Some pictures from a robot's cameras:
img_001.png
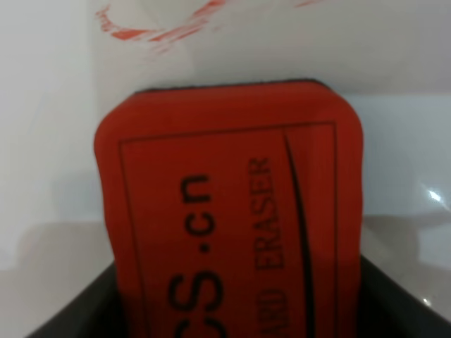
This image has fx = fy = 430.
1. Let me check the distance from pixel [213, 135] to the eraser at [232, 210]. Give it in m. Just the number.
0.016
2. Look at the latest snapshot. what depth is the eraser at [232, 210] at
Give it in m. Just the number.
0.089
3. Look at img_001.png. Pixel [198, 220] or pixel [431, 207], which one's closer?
pixel [198, 220]
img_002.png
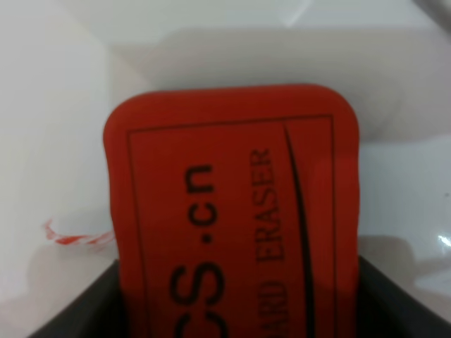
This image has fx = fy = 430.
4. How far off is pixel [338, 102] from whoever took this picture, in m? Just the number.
0.091
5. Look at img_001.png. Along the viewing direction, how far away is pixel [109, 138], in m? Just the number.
0.085
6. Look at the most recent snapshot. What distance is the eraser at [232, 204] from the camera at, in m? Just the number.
0.092
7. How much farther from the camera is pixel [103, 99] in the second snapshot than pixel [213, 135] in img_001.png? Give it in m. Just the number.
0.025
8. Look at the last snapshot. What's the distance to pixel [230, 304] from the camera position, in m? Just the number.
0.095
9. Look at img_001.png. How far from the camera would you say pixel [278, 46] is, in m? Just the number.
0.095
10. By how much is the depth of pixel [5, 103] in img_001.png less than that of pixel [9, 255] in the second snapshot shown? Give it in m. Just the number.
0.021
